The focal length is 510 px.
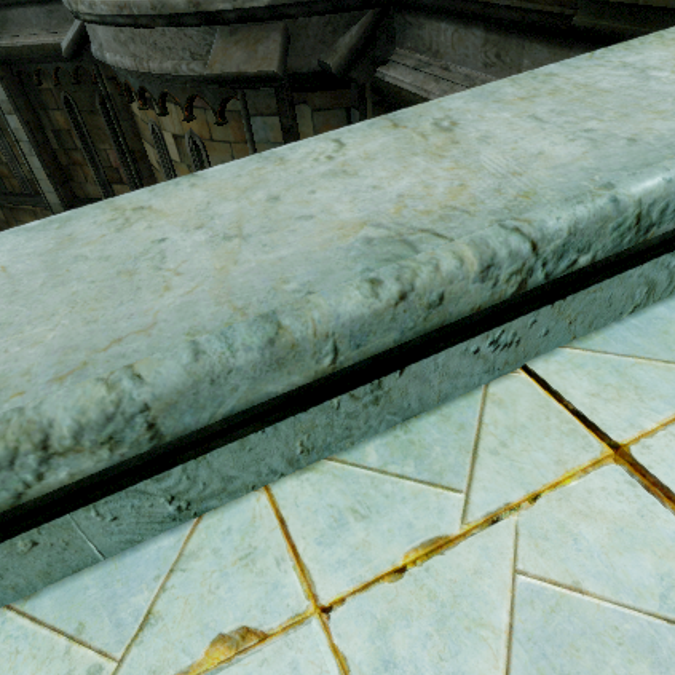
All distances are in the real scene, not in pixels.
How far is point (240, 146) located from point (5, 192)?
10183 millimetres

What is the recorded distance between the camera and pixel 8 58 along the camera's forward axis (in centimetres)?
992

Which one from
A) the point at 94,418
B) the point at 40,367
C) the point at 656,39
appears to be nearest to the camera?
the point at 94,418

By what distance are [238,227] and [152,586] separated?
0.86 metres

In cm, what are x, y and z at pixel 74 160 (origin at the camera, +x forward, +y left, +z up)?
(1158, 625, 420)

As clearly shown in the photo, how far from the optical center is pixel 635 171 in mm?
1194

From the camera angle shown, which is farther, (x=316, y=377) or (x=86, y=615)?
(x=86, y=615)

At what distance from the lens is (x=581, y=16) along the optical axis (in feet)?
10.1

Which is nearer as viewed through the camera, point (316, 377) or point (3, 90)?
point (316, 377)

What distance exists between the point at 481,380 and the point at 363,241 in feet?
2.08

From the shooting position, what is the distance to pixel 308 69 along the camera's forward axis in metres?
5.34

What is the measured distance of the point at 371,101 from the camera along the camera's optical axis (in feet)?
18.3

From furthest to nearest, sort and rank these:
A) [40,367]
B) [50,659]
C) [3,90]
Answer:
1. [3,90]
2. [50,659]
3. [40,367]

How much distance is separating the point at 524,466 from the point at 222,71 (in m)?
5.28

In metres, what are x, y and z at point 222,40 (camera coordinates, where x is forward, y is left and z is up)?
(5.29, 1.24, 3.18)

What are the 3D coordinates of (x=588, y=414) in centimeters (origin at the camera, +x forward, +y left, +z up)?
(140, -66, -20)

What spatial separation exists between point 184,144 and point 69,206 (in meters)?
6.81

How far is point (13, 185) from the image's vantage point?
42.3 ft

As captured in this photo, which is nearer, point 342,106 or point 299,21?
point 299,21

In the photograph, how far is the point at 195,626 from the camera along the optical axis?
3.63 ft

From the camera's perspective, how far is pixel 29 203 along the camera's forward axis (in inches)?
509

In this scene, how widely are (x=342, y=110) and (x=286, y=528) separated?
559 cm

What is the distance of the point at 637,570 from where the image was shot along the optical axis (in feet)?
3.72
